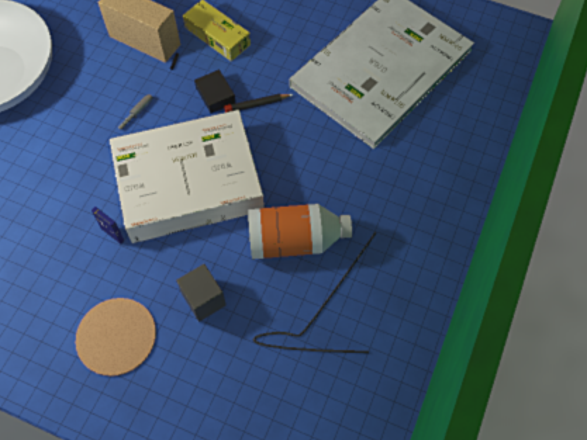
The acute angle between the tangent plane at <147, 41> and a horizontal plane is 90°.
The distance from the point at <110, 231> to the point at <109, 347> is 0.15 metres.
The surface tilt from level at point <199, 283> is 0°.
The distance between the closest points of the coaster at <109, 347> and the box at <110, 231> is 0.08 metres.
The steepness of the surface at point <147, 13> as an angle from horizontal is 0°.
